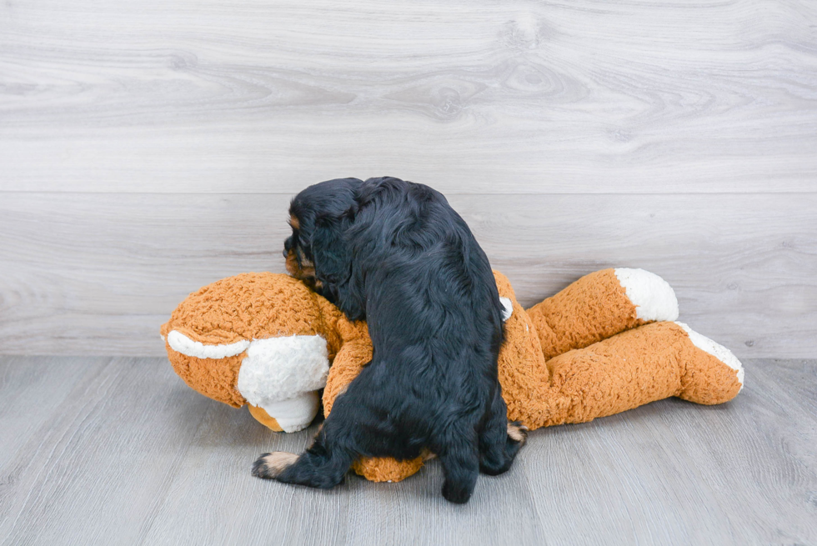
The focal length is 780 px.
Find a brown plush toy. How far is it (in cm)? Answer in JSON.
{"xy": [537, 352], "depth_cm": 84.1}
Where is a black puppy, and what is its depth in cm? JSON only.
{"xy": [408, 334], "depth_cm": 70.4}
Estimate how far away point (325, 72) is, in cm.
88.3
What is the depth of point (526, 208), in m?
0.924
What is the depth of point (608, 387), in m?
0.820
